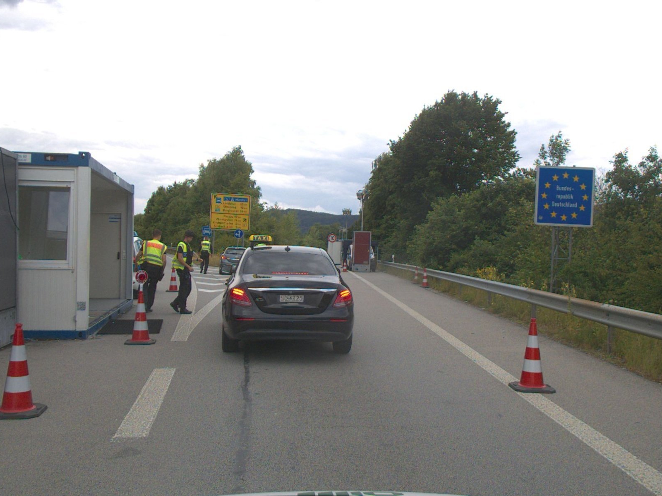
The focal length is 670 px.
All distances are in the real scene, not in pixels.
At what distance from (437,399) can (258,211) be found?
6147 cm

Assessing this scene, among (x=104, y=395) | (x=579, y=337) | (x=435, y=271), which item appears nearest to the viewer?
(x=104, y=395)

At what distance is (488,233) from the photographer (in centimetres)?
2842

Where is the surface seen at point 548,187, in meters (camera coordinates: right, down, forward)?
(5.74, -1.54, 17.80)

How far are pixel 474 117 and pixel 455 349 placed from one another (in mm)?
38316

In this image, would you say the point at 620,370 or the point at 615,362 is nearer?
the point at 620,370

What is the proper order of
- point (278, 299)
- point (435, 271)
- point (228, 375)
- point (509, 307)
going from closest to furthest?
point (228, 375) → point (278, 299) → point (509, 307) → point (435, 271)

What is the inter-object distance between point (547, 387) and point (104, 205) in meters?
11.9

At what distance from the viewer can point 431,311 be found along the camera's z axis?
1632 centimetres

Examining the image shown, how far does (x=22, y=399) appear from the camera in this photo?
5.78m

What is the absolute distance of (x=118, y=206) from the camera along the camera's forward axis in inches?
633

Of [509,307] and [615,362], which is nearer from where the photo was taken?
[615,362]

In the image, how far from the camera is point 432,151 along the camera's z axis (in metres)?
45.8

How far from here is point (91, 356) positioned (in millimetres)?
8984

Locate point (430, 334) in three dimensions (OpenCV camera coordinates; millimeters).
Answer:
(1787, 1469, 12017)

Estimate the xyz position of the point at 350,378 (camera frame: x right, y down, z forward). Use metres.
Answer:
(0.22, 1.47, 7.89)

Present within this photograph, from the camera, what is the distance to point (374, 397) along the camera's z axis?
696 centimetres

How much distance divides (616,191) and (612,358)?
11.6 meters

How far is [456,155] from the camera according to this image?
44842 millimetres

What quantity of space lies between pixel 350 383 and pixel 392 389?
1.75 ft

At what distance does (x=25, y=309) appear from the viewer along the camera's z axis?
33.5 feet

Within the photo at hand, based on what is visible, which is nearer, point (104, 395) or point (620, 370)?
point (104, 395)

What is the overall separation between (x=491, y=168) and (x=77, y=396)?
1629 inches
